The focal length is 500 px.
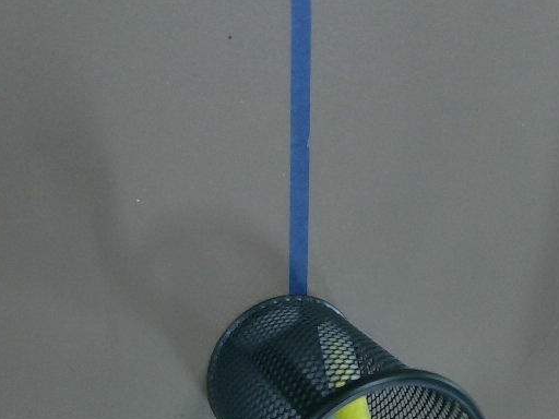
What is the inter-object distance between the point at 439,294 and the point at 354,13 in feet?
0.514

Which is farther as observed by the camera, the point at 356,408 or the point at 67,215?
the point at 67,215

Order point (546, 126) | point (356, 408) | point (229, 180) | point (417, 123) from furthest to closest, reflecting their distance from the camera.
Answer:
point (546, 126)
point (417, 123)
point (229, 180)
point (356, 408)

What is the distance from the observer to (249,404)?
0.203m

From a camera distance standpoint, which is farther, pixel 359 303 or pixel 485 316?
pixel 485 316

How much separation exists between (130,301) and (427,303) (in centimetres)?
16.1

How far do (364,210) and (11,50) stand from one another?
0.174m

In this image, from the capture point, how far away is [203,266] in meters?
0.238

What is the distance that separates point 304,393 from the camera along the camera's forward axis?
18.1 centimetres

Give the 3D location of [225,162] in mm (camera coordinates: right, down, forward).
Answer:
(-25, -22, 234)

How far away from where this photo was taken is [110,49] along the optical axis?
21.1 cm

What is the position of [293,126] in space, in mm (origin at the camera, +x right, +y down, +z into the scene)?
(6, -40, 242)

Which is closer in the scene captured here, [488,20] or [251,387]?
[251,387]

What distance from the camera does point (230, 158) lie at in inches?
9.23

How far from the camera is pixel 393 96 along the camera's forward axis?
0.257 m

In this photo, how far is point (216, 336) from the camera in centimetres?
24.5

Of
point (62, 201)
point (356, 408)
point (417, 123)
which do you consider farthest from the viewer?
point (417, 123)

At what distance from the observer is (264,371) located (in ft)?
0.681

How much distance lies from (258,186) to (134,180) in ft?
0.187

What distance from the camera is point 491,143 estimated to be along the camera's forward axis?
11.06 inches

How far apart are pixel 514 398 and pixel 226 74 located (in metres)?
0.263

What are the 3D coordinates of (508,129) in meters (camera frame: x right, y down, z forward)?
(0.127, -0.044, 0.283)

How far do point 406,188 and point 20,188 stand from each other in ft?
0.606
